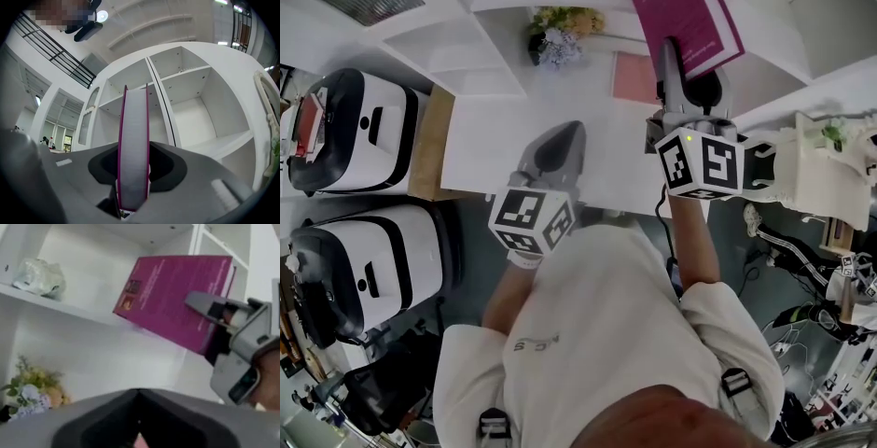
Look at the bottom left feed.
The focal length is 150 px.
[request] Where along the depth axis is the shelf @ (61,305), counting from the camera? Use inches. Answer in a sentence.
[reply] The camera sees the shelf @ (61,305) at a depth of 10.1 in.
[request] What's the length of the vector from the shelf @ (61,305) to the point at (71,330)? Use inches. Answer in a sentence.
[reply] In the real scene, the shelf @ (61,305) and the point at (71,330) are separated by 10.2 in, point to point.
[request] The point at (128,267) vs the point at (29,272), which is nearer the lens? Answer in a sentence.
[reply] Looking at the point at (128,267) and the point at (29,272), the camera sits closer to the point at (29,272).
